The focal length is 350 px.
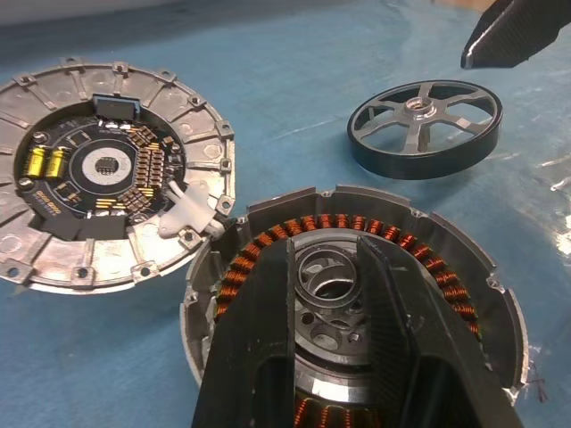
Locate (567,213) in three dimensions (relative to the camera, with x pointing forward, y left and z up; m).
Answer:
(0.167, -0.137, 0.001)

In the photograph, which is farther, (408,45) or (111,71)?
(408,45)

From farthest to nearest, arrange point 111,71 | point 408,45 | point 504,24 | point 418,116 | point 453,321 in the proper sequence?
point 408,45 → point 418,116 → point 111,71 → point 504,24 → point 453,321

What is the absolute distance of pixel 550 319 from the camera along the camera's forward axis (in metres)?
0.127

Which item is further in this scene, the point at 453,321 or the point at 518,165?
the point at 518,165

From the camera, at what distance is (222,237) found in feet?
0.385

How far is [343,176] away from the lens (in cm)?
19.2

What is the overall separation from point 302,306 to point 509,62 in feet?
0.353

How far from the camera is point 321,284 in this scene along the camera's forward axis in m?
0.105

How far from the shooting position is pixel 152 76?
0.446ft

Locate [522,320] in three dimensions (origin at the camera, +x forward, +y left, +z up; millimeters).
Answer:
(91, -62, -28)

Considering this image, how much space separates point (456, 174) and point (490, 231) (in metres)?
0.043

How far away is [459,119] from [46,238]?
0.610 feet

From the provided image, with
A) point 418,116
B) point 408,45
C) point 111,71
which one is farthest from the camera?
point 408,45

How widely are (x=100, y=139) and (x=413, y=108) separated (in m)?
0.152

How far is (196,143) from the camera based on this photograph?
130 mm

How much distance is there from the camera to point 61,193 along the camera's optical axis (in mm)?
115

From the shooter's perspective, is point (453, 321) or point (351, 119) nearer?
point (453, 321)

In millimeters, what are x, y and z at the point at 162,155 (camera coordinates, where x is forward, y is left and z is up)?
(128, 44, 22)

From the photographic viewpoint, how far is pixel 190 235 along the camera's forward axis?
0.376ft

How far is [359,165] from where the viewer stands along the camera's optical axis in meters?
0.199

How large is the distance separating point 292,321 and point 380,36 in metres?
0.380

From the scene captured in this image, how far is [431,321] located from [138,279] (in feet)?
0.268
